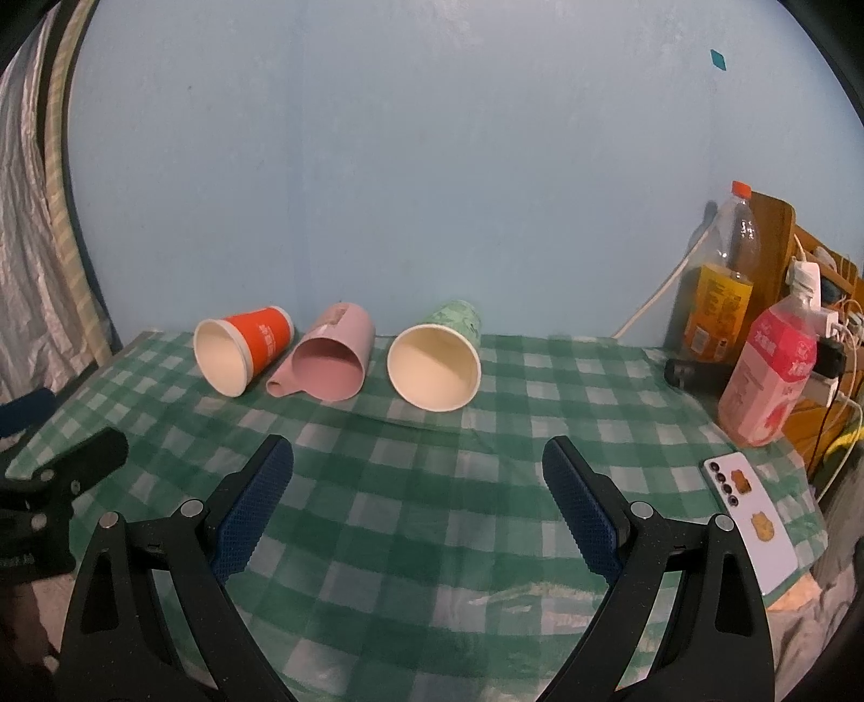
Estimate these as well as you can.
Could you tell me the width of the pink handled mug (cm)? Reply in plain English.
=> Just about 7.6 cm.
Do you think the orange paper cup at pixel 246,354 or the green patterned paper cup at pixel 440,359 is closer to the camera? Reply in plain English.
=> Going with the orange paper cup.
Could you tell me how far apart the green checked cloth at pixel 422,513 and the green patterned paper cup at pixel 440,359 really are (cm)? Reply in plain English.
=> Close to 17.6 cm.
